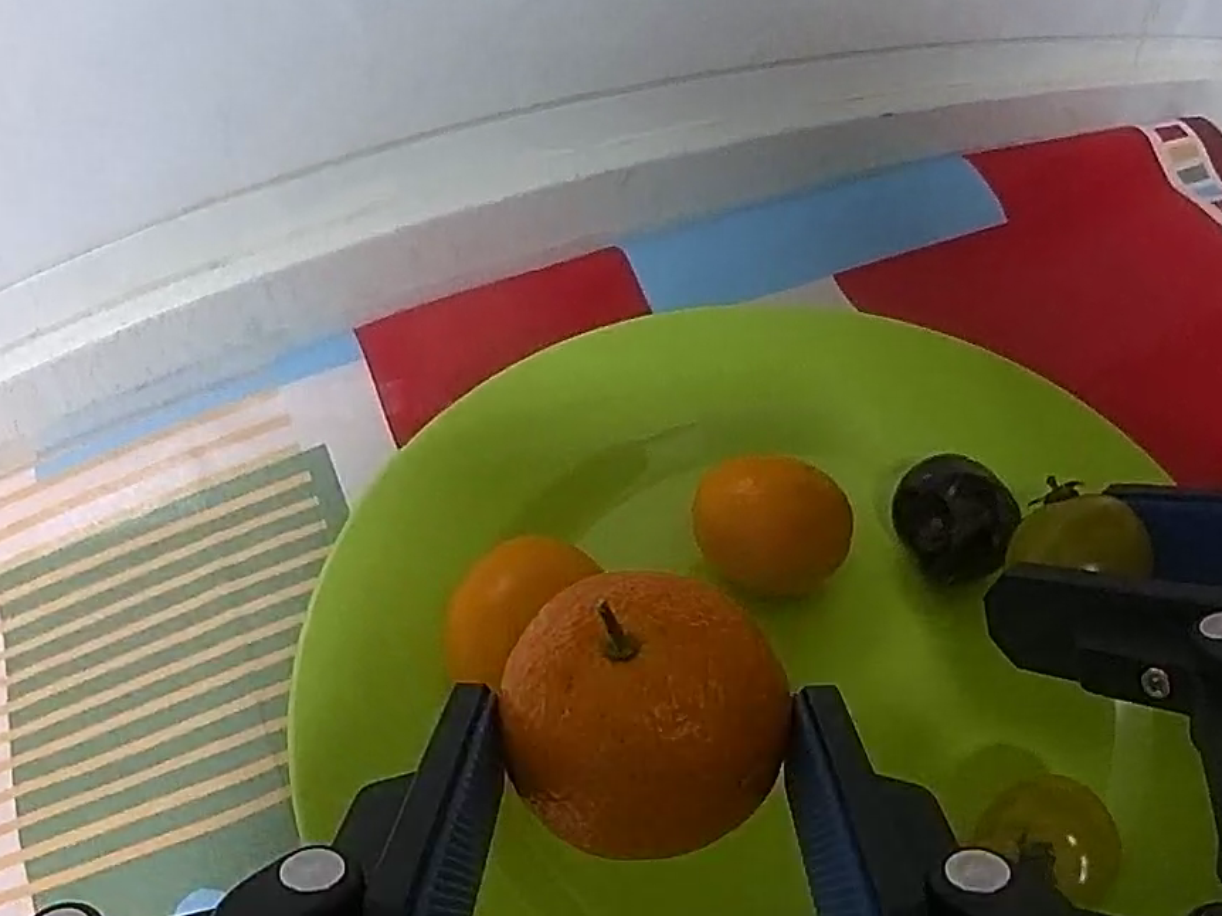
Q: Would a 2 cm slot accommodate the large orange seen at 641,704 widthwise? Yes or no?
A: no
